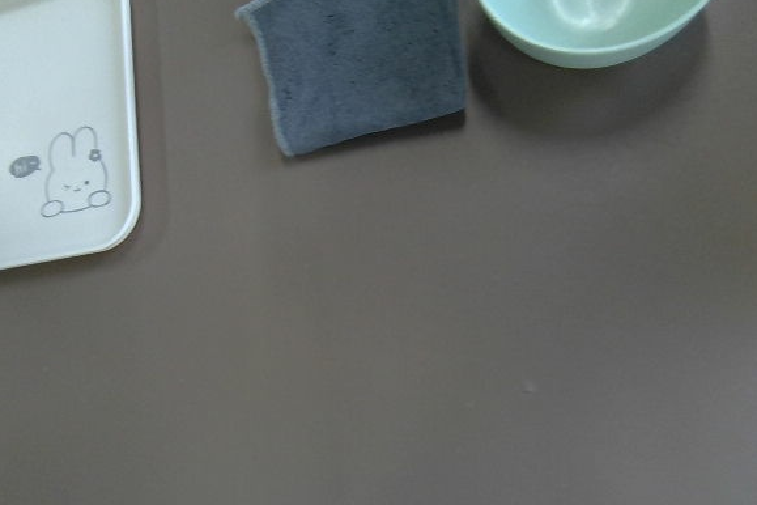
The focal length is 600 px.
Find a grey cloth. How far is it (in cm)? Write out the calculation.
Pixel: (356, 63)
Endpoints: (267, 77), (458, 26)
Size in pixels = sqrt((458 - 267)^2 + (77 - 26)^2) = 198 px
Real size: about 12.8 cm
Depth = focal length * real size / size in pixels = 600 * 12.8 / 198 = 38.8 cm
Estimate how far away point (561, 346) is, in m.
0.344
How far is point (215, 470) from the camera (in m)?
0.388
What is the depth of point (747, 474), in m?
0.314
